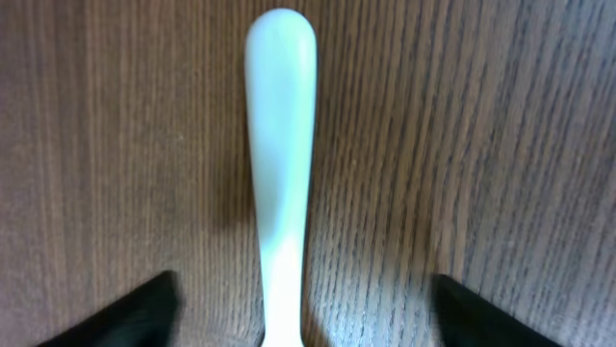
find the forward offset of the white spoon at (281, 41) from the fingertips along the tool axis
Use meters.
0.028 m more.
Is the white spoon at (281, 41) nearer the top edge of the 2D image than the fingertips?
Yes.
